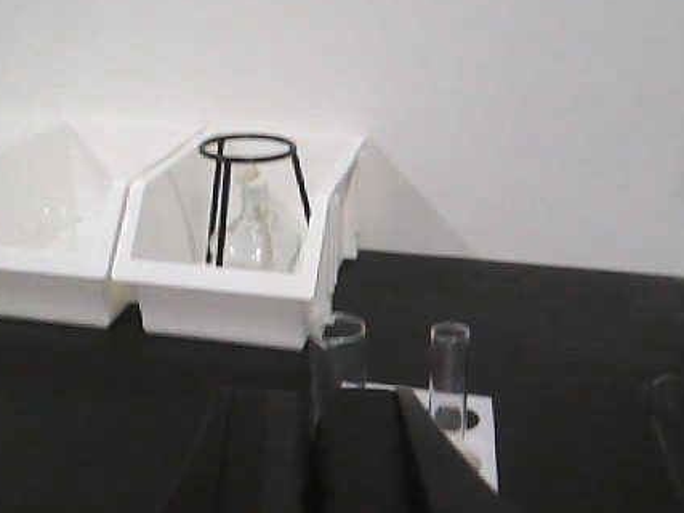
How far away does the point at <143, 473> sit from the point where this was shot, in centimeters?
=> 45.1 cm
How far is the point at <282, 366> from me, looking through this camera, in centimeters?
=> 56.6 cm
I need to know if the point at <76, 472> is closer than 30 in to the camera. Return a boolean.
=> True
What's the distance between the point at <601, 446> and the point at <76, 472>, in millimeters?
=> 311 mm
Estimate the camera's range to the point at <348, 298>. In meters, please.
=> 0.671 m
